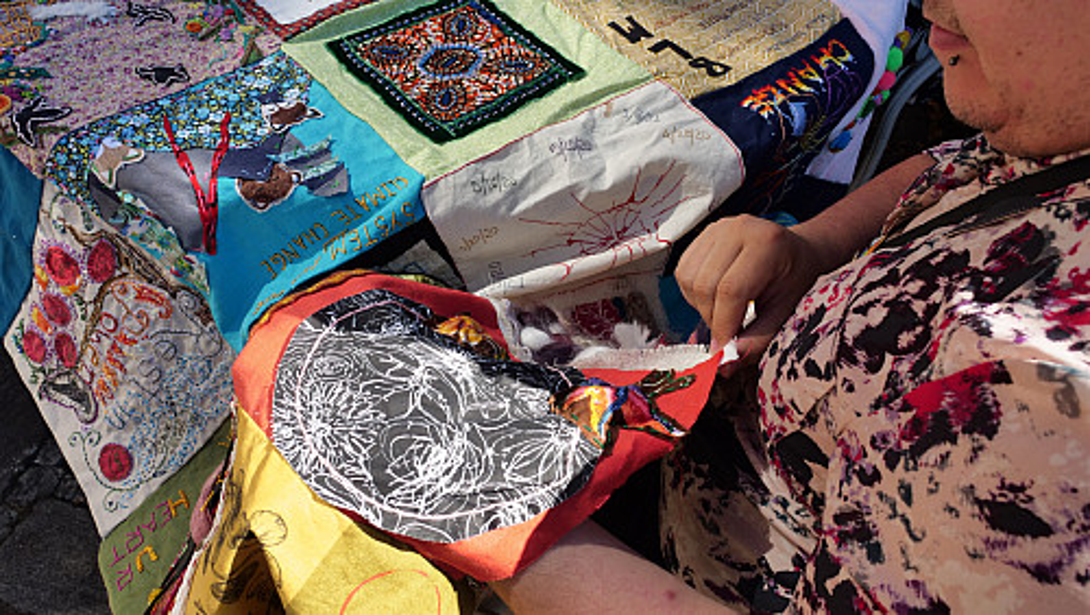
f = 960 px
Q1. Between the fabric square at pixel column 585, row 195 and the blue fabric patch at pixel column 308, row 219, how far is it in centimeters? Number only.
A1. 23

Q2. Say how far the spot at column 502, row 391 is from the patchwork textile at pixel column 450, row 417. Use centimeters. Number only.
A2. 4

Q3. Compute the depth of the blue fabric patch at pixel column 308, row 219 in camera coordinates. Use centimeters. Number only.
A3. 77

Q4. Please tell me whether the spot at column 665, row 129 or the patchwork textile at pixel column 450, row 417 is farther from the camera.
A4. spot at column 665, row 129

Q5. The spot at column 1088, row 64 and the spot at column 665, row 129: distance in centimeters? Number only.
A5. 40

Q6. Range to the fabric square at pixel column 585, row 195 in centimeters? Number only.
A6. 82

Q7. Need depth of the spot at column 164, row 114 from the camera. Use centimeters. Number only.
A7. 79

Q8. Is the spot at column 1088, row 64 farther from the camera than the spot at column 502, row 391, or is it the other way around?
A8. spot at column 502, row 391

